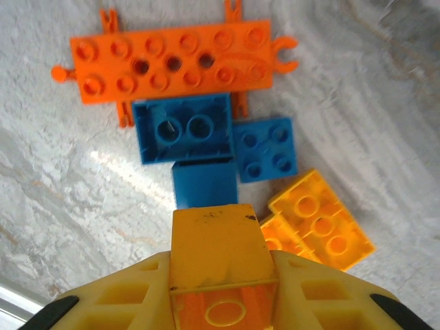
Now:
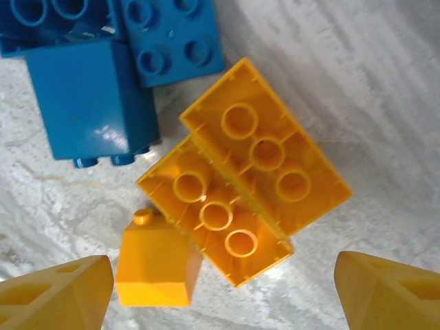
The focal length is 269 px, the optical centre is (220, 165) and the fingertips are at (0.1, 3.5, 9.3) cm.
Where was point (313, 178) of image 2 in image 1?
[350, 239]
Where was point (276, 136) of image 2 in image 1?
[328, 214]
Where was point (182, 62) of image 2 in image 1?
[271, 169]
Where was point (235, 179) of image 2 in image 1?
[303, 244]
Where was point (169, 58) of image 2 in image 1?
[262, 166]
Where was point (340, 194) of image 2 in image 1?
[367, 249]
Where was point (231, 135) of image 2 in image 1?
[300, 214]
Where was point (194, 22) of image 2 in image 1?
[280, 145]
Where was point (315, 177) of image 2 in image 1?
[352, 239]
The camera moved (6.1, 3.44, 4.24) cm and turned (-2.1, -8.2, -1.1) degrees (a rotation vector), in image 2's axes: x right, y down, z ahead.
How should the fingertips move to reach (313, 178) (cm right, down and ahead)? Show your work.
Same point in image 1: (350, 239)
Lens distortion: small
With the camera's turn undone = (350, 239) rotated by (2.1, 8.2, 1.1) degrees = (398, 237)
Parallax in x = 398 - 313 = 85 px
Pixels from centre = 398 - 220 = 178 px
Depth = (focal length · move right - pixels from centre · move ahead) / parallax = (269 · 6.1 - 178 · 4.24) / 85 = (1640.9 - 754.72) / 85 = 886.18 / 85 = 10.4 cm
Right of the camera = (x - centre x) · depth / focal length = (313 - 220) · 10.4 / 269 = 3.6 cm
Down from the camera = (y - centre y) · depth / focal length = (178 - 165) · 10.4 / 269 = 0.5 cm
Offset = (right, down, depth) - fingertips = (3.6, 0.5, 10.4) - (0.1, 3.5, 9.3) = (3.5, -3.0, 1.1) cm
Between the fingers? no
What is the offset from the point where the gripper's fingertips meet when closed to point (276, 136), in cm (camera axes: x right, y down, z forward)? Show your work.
Same point in image 1: (328, 214)
Lens distortion: small
With the camera's turn undone = (328, 214) rotated by (2.1, 8.2, 1.1) degrees = (374, 210)
Parallax in x = 374 - 276 = 98 px
Pixels from centre = 374 - 220 = 154 px
Depth = (focal length · move right - pixels from centre · move ahead) / parallax = (269 · 6.1 - 154 · 4.24) / 98 = (1640.9 - 652.96) / 98 = 987.94 / 98 = 10.1 cm
Right of the camera = (x - centre x) · depth / focal length = (276 - 220) · 10.1 / 269 = 2.1 cm
Down from the camera = (y - centre y) · depth / focal length = (136 - 165) · 10.1 / 269 = -1.1 cm
Offset = (right, down, depth) - fingertips = (2.1, -1.1, 10.1) - (0.1, 3.5, 9.3) = (2.0, -4.6, 0.8) cm
Between the fingers? no
